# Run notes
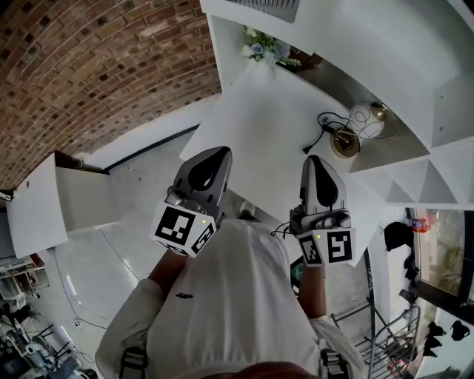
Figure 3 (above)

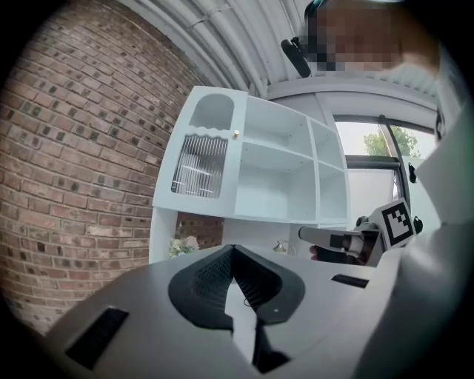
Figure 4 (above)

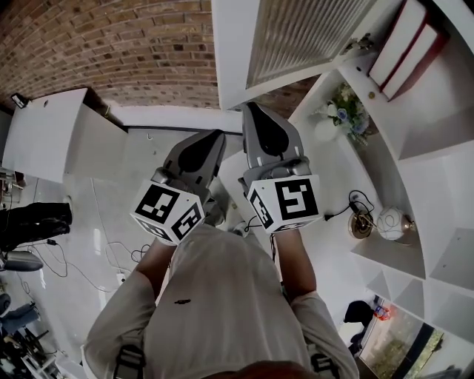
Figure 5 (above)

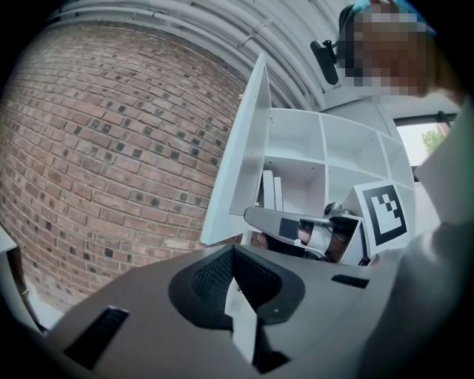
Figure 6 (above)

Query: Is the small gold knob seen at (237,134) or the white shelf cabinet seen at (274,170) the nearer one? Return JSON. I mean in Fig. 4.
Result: {"result": "small gold knob"}
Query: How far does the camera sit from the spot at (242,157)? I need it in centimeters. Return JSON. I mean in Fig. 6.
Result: {"result_cm": 20.2}
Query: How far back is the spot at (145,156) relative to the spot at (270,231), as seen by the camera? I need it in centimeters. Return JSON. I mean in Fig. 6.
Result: {"result_cm": 29.7}
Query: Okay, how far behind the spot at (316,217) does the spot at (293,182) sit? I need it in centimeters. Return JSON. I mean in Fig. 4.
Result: {"result_cm": 20.7}
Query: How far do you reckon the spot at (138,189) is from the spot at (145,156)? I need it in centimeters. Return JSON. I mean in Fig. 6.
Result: {"result_cm": 14.7}
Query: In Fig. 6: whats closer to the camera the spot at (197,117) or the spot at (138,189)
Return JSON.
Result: {"result": "spot at (138,189)"}
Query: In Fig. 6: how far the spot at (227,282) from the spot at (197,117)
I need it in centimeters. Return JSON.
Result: {"result_cm": 70.8}
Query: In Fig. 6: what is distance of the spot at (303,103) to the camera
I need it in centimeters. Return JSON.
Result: {"result_cm": 87.1}
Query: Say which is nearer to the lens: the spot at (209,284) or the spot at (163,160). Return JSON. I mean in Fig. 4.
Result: {"result": "spot at (209,284)"}
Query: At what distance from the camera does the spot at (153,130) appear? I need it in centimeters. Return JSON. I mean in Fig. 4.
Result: {"result_cm": 51.9}
